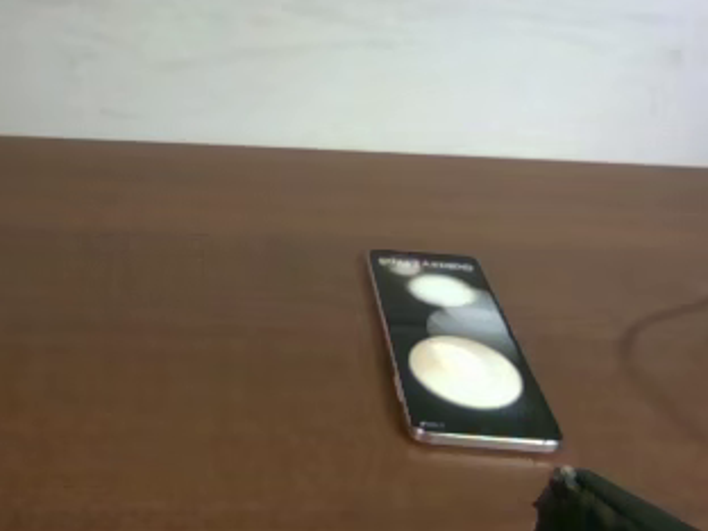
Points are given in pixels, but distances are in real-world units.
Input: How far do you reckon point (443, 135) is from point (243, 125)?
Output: 171 mm
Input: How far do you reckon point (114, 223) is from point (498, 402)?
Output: 269 mm
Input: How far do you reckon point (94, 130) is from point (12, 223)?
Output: 150 mm
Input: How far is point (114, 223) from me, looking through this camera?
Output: 483 mm
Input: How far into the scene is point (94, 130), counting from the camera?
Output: 584 mm
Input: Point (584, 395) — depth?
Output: 410 mm
